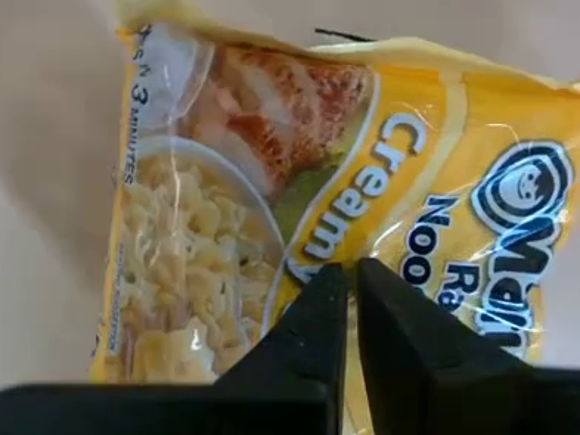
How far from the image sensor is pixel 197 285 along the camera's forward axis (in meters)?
0.101

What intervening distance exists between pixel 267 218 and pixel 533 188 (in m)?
0.058

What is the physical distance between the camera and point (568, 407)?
36mm

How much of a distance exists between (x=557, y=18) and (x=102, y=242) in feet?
0.456

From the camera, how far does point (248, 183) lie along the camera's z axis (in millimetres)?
102

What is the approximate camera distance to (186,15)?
114 millimetres

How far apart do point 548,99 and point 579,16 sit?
0.049m

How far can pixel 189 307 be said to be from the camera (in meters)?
0.100

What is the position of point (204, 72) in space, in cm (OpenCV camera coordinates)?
(-1.8, -3.0, 10.0)

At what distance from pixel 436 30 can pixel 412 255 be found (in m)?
0.065

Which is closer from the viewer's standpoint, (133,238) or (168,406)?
(168,406)

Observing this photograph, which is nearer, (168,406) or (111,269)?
(168,406)

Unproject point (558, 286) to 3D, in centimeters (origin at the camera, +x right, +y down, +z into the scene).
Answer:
(8.1, 2.1, 14.3)

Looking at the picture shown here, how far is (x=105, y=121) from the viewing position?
0.125 meters

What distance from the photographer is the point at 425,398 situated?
63 millimetres

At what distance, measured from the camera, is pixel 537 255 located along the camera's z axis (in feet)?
0.347

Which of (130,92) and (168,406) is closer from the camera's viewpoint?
(168,406)

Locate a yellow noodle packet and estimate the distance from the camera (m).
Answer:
(341, 198), 0.103 m
